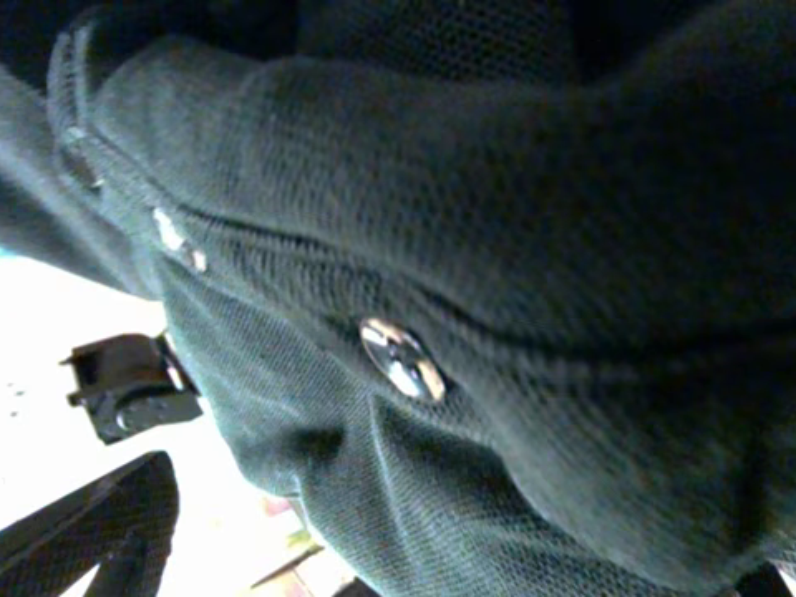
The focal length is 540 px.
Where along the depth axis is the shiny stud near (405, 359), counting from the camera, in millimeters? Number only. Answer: 71
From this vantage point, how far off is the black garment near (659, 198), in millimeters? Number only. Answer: 53
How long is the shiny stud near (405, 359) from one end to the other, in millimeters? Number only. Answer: 14
